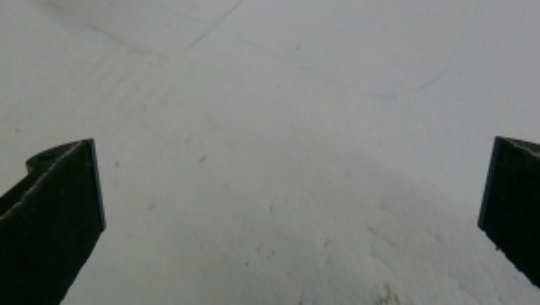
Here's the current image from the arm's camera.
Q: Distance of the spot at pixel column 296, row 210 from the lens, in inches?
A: 7.0 inches.
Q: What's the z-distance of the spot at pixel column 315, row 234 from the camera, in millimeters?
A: 173 millimeters.
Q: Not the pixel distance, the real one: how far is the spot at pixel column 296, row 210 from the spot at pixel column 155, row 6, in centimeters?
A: 17.0 centimeters.
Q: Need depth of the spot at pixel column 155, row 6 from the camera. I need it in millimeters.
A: 258 millimeters.
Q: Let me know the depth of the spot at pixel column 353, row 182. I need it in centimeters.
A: 18.3 centimeters.
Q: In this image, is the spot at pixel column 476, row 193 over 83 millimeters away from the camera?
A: Yes.
